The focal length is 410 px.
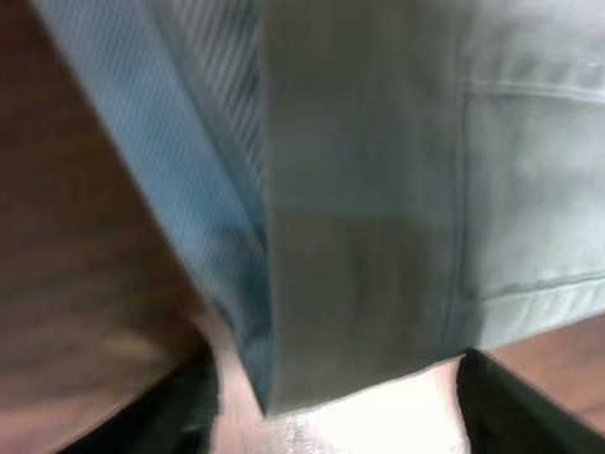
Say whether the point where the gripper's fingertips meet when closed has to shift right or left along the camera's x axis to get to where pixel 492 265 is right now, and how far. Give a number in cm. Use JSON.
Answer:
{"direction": "right", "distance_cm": 4.0}

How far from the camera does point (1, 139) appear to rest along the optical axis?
7.5 cm

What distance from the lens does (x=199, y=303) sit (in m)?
0.092

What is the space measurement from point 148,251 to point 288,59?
0.047 meters

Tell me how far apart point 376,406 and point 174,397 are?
61 mm

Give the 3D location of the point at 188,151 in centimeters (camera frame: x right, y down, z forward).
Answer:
(-2.1, -1.4, 8.0)

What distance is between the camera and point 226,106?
0.255 ft

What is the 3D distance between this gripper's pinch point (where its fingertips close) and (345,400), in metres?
0.020

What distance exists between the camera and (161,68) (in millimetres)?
74

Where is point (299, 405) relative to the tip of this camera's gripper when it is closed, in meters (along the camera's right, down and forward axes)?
(-0.008, 0.012, 0.011)

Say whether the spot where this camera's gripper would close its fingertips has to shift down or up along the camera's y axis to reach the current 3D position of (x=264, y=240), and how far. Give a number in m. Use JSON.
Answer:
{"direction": "up", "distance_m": 0.031}

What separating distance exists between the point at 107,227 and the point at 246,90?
0.038 metres

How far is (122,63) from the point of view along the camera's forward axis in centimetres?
7.3

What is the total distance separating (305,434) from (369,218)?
6.4 centimetres

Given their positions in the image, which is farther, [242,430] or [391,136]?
[242,430]

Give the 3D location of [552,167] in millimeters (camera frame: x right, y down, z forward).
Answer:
(61, -15, 94)

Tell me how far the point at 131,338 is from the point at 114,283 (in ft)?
0.045

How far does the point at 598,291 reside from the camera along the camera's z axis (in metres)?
0.109

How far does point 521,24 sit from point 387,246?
0.056 m

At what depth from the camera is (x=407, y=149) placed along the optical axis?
3.41 inches

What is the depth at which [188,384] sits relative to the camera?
78 millimetres

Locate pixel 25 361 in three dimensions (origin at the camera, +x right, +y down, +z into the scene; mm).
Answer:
(-58, 28, 90)

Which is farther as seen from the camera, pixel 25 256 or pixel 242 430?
pixel 242 430

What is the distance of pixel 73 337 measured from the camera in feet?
0.295
